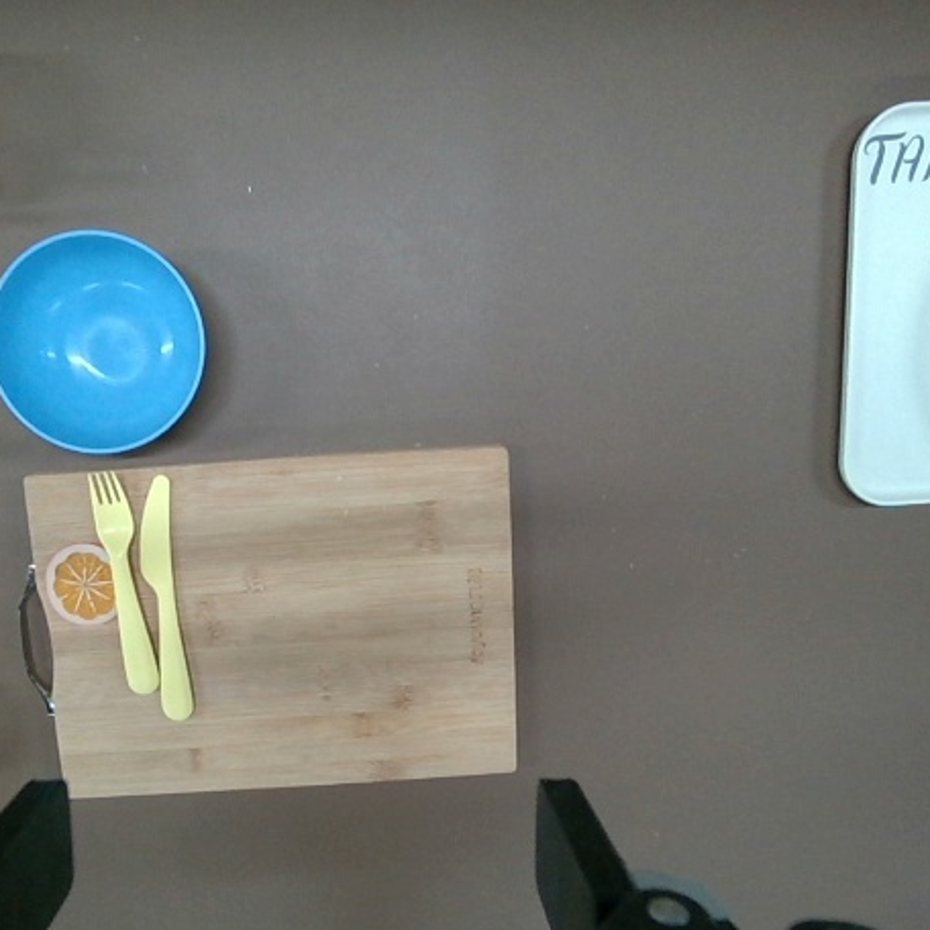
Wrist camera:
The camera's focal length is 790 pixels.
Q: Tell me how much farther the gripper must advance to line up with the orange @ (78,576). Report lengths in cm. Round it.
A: 38
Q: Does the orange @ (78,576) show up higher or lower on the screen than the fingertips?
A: higher
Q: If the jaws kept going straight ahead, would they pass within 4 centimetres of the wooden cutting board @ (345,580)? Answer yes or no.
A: yes
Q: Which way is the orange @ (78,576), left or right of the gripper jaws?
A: left
